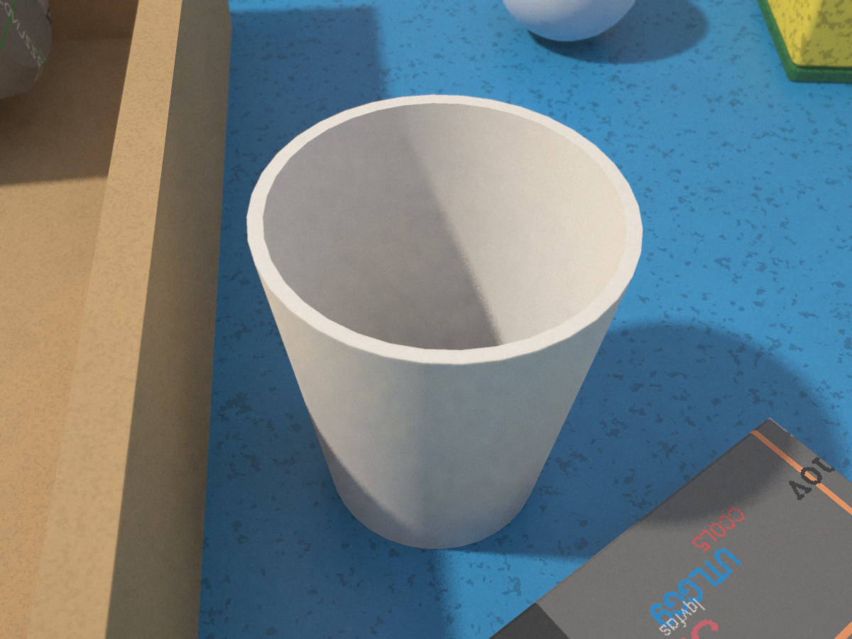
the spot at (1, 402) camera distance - 257 mm
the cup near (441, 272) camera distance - 242 mm
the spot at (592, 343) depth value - 182 mm
